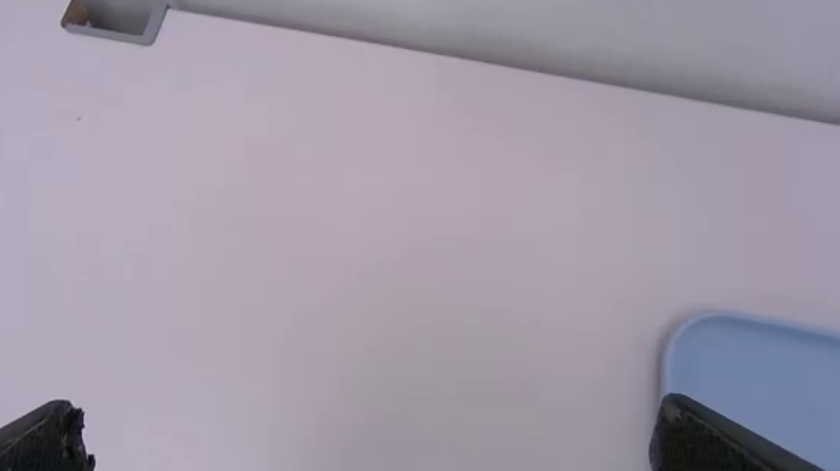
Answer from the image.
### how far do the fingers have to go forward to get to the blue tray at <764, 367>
The blue tray at <764, 367>: 0.170 m.

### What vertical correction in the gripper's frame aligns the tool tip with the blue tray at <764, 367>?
You'd move 0.131 m down.

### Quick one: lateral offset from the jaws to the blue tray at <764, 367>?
0.208 m right or so.

